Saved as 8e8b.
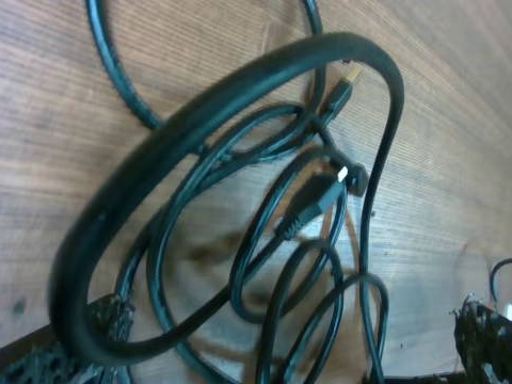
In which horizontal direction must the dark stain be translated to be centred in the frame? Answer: Right
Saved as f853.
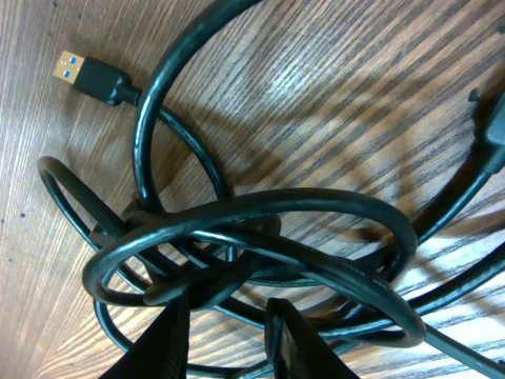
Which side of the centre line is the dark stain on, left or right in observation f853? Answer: Right
